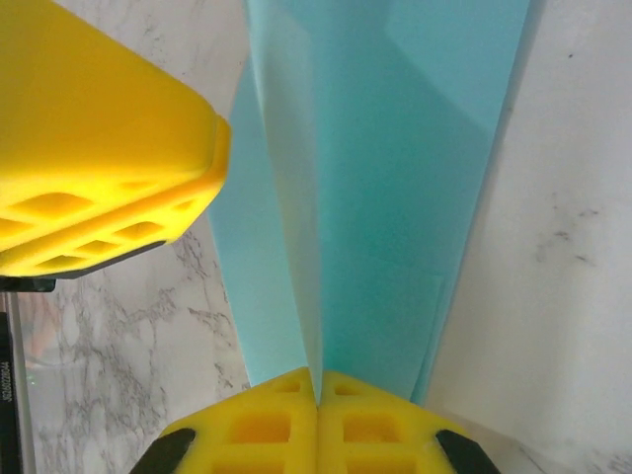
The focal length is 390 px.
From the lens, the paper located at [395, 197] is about 9.5 centimetres away.
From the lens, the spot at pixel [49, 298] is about 29.2 centimetres away.
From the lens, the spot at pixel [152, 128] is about 6.6 centimetres away.
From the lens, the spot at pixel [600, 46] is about 7.0 centimetres away.
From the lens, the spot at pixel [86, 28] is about 6.1 centimetres away.
